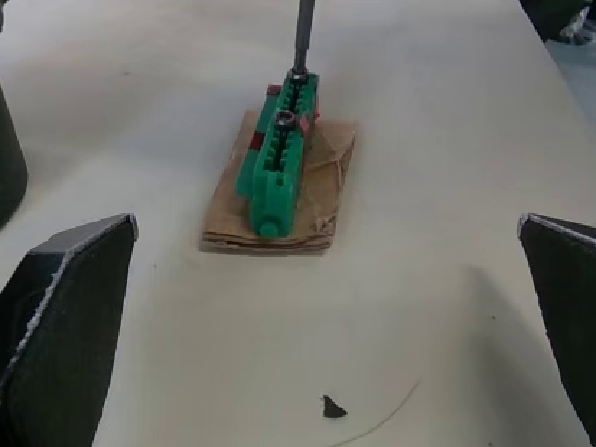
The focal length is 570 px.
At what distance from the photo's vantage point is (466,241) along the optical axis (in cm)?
13.0

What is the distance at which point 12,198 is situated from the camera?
0.12 metres

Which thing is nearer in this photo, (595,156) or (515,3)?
(595,156)

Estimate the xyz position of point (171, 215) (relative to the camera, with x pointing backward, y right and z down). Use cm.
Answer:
(-13.1, -2.9, -0.2)

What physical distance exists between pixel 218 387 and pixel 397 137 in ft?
0.29

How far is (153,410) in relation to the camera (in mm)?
98

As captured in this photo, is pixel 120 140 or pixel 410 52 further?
pixel 410 52

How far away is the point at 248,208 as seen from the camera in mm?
125

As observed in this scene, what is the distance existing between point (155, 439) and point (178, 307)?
0.03m

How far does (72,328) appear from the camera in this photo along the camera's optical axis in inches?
2.81

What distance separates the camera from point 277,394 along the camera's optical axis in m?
0.10

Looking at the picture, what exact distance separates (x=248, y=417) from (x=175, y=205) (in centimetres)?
5.5

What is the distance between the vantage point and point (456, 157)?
15.3 cm

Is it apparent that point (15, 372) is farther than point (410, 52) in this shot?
No

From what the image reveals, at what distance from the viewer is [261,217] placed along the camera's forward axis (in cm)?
11.6

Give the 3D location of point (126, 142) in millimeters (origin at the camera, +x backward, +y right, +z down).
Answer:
(-147, -45, -21)

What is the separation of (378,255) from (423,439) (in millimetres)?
40

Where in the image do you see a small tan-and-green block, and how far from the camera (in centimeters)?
[282, 162], 11.8 centimeters
